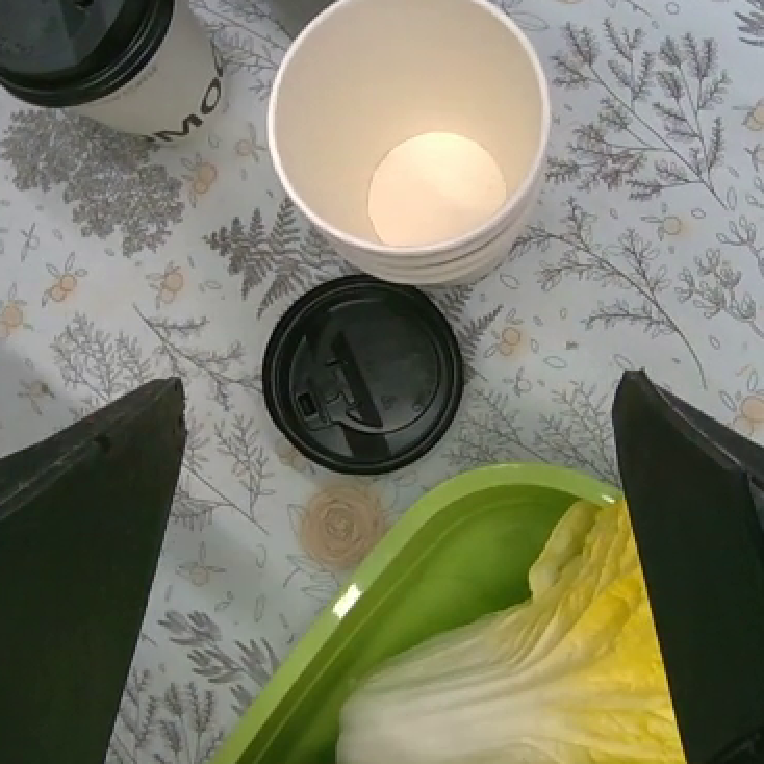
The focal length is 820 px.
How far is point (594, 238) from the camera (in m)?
0.398
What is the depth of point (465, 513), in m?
0.350
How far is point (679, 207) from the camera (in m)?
0.394
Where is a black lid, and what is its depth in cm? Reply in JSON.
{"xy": [361, 365], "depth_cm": 38.9}
